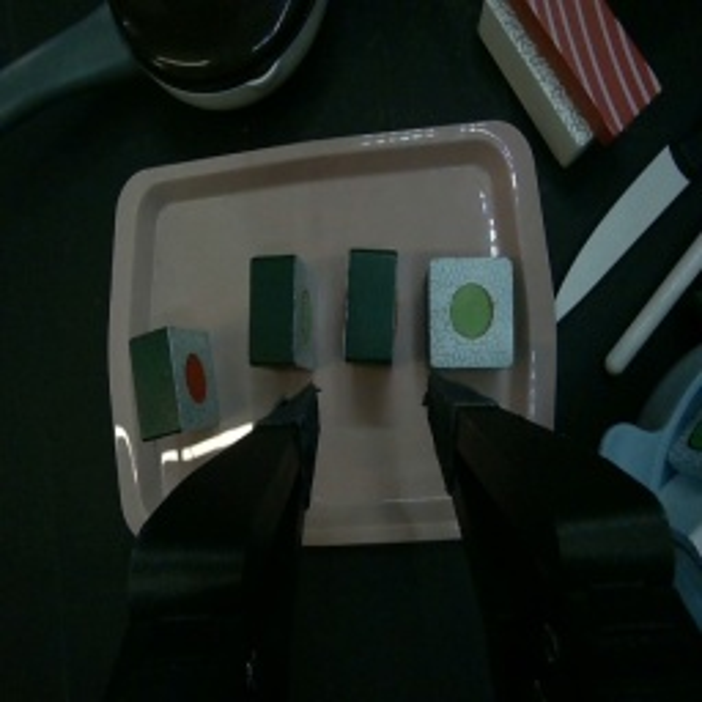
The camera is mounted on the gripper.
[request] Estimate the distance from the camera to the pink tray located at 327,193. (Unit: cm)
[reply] 21.6 centimeters.
